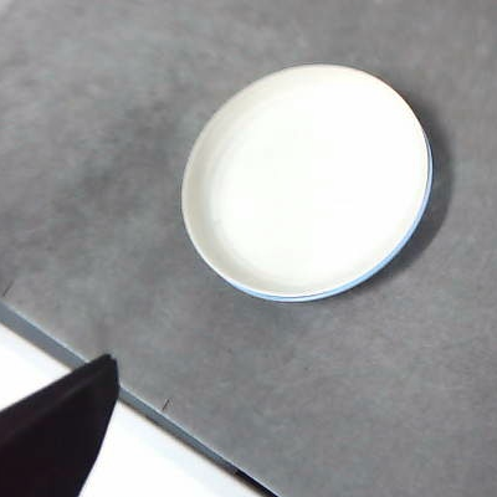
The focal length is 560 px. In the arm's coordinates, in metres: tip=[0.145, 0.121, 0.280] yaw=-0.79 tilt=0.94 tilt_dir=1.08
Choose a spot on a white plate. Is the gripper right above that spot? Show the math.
White plate: pixel (308, 173)
Where the gripper would land: (483, 491)
Error right in the picture ≈ -0.106 m
Error up in the picture ≈ 0.241 m
Picture right, in the arm's axes = (cos(yaw), sin(yaw)) = (cos(-0.79), sin(-0.79)) = (0.704, -0.710)
Picture up, in the arm's axes = (-sin(yaw), cos(yaw)) = (0.710, 0.704)
Move = error right × picture right + error up × picture up = -0.106 × (0.704, -0.710) + 0.241 × (0.710, 0.704) = (0.096, 0.245) m
New position = tip + move = (0.145, 0.121) + (0.096, 0.245) = (0.241, 0.366) m
Length of the move = √(0.096² + 0.245²) = 0.263 m
Lined up (within 0.02 m)? 0.263 ≥ 0.02, so no
